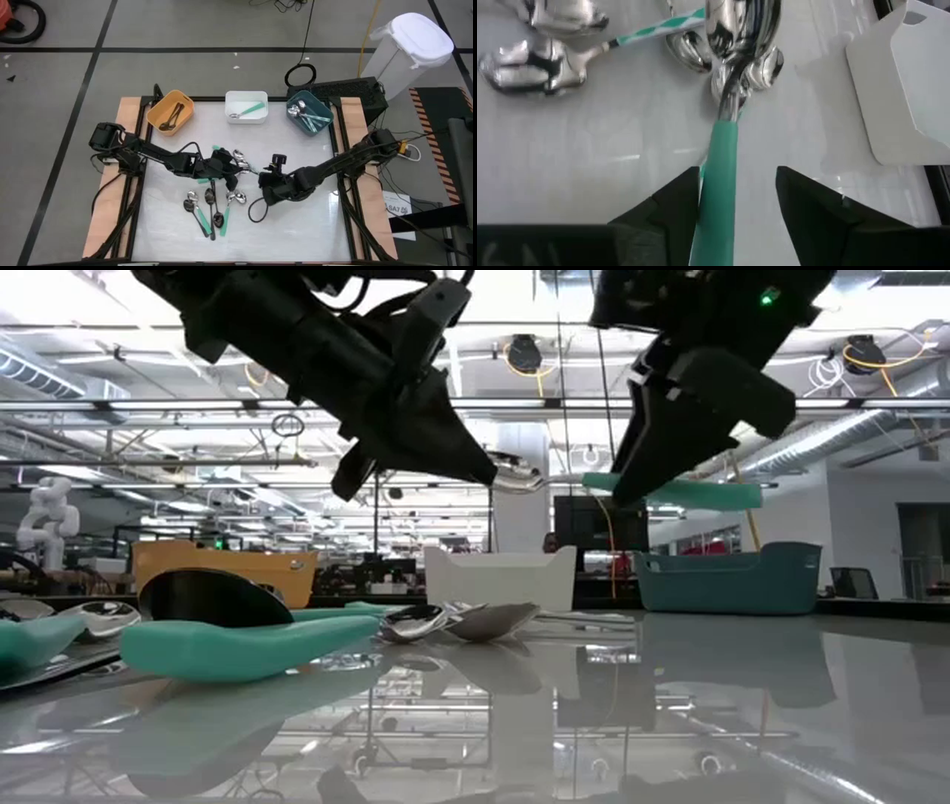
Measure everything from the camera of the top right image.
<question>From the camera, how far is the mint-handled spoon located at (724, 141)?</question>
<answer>101 millimetres</answer>
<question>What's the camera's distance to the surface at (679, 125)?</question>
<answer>200 millimetres</answer>
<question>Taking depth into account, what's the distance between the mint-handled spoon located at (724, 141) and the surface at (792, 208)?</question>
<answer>37 millimetres</answer>
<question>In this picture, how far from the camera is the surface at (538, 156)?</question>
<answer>150 millimetres</answer>
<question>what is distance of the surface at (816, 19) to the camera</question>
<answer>326 millimetres</answer>
